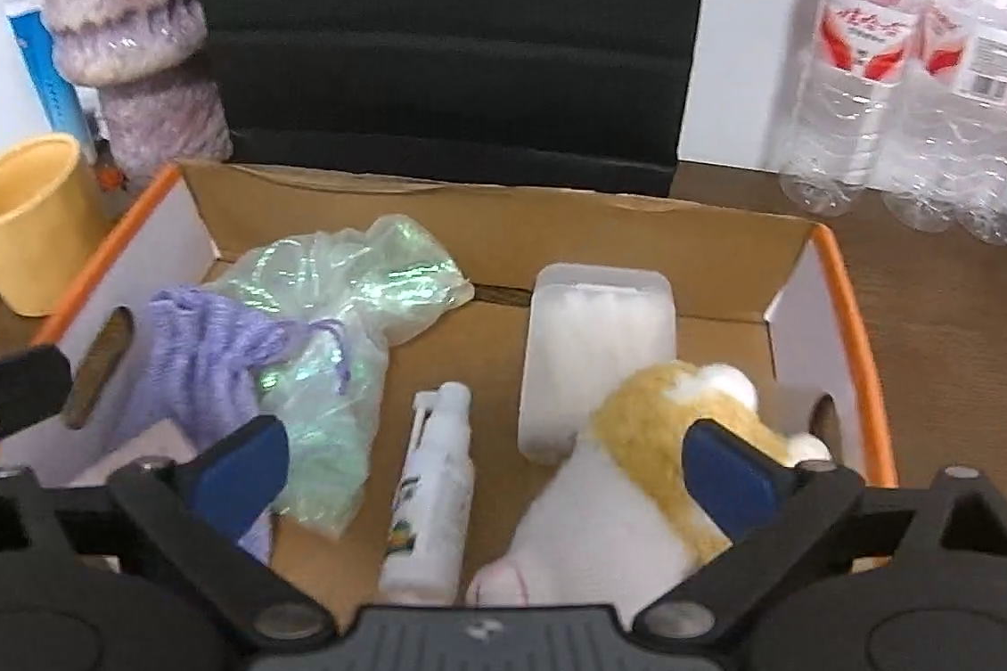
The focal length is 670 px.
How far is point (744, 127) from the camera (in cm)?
42.4
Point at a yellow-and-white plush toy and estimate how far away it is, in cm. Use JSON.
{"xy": [629, 471], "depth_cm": 18.8}
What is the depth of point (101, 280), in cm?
26.8
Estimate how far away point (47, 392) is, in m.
0.135
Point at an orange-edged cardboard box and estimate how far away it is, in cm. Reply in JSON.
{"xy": [856, 329], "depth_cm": 23.0}
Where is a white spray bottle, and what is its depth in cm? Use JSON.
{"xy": [429, 503], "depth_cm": 23.2}
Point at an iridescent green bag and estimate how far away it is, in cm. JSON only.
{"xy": [345, 302], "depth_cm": 27.7}
